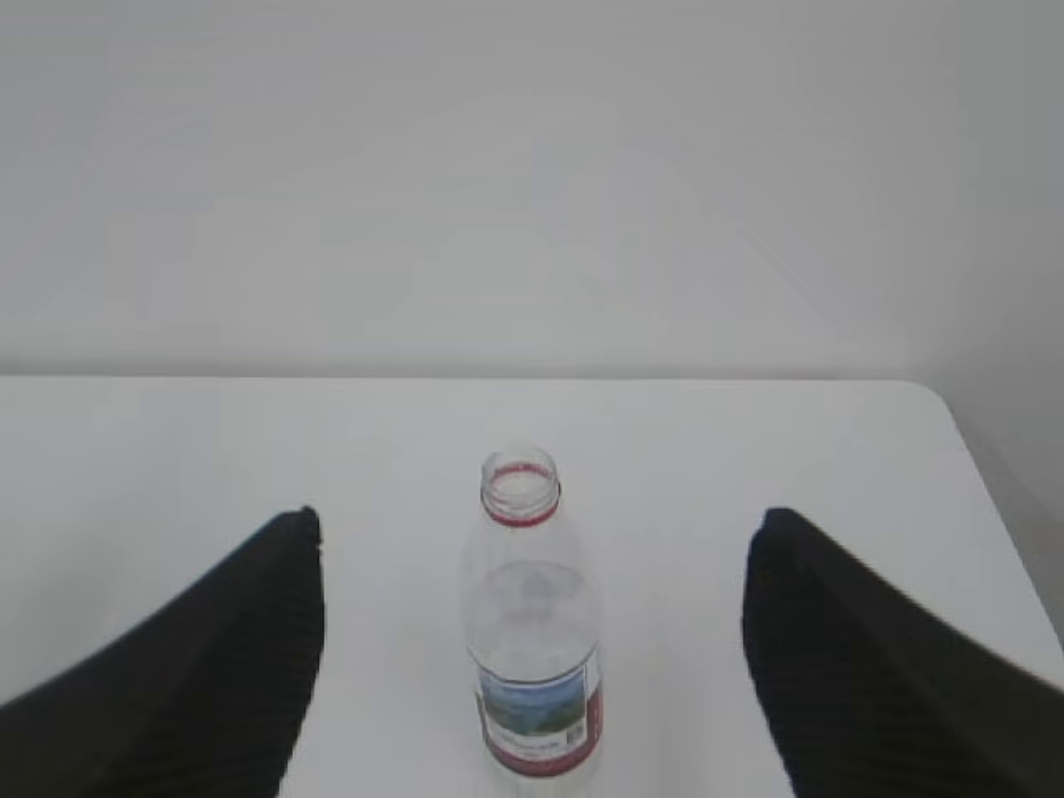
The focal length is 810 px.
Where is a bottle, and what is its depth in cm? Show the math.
Position in the image: (532, 667)
Endpoints: (465, 618), (600, 614)
Size in pixels = √((600 − 465)² + (618 − 614)²) = 135 px
True size ≈ 5.8 cm
Distance from the camera = focal length × true size / size in pixels = 810 × 5.8 / 135 = 34.8 cm
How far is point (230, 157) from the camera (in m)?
0.580
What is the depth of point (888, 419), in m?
0.609
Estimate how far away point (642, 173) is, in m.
0.568
